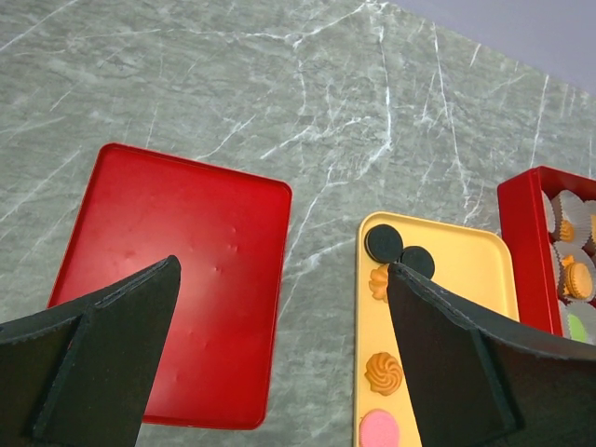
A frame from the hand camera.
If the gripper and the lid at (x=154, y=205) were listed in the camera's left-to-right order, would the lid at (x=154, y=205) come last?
No
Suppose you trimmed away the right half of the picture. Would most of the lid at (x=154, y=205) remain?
Yes
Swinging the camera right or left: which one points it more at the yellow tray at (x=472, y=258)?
Right
